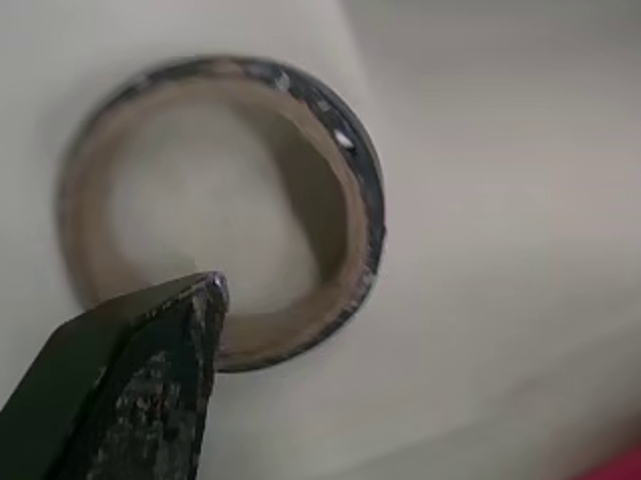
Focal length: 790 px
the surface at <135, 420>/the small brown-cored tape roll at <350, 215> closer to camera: the surface at <135, 420>
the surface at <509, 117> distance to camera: 0.100m
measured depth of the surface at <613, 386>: 0.110m
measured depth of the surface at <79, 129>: 0.103m
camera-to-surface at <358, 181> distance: 0.097m
